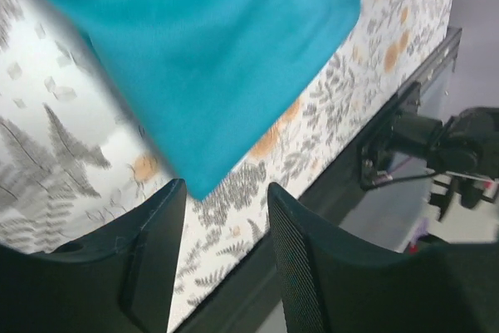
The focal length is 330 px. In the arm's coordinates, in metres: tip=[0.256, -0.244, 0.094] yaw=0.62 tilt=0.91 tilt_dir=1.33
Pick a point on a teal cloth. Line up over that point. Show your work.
Teal cloth: at (210, 36)
Going straight down, the gripper lands at: (139, 148)
Offset right in the picture ≈ 0.041 m
Offset up in the picture ≈ 0.065 m
Picture right, in the arm's axes = (cos(yaw), sin(yaw)) = (cos(0.62), sin(0.62)) = (0.814, 0.581)
Picture up, in the arm's axes = (-sin(yaw), cos(yaw)) = (-0.581, 0.814)
Move = offset right × picture right + offset up × picture up = 0.041 × (0.814, 0.581) + 0.065 × (-0.581, 0.814) = (-0.004, 0.077) m
Goal = tip + move = (0.256, -0.244) + (-0.004, 0.077) = (0.252, -0.167) m
Distance to move = √((-0.004)² + 0.077²) = 0.077 m
Already lined up (within 0.02 m)? 0.077 ≥ 0.02, so no
